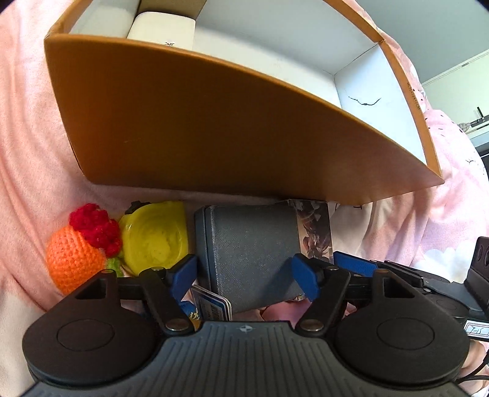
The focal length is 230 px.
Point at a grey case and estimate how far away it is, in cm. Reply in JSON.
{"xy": [248, 243], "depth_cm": 13.9}
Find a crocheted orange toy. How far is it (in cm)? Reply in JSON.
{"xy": [76, 256], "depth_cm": 8.2}
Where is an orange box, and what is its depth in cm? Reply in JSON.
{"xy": [189, 122], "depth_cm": 7.5}
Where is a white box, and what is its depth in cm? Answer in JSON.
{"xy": [162, 28], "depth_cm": 14.2}
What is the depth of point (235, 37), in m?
0.215
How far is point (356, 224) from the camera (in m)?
0.262
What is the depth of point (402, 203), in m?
0.249
